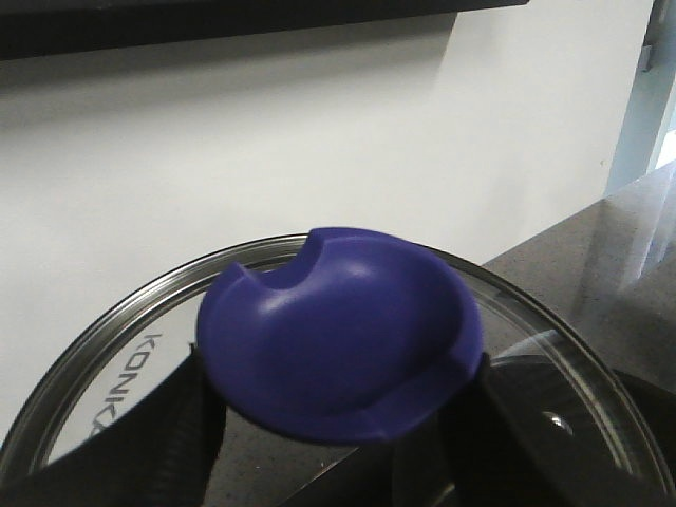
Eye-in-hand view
the spot at 323,429 depth (from camera):
3.5 inches
the spot at 424,289 camera range:
4.5 inches
measured depth of the spot at 351,398:
3.9 inches
the spot at 156,114 z distance from camera:
12.0 inches
the spot at 537,206 distance from viewpoint:
26.0 inches
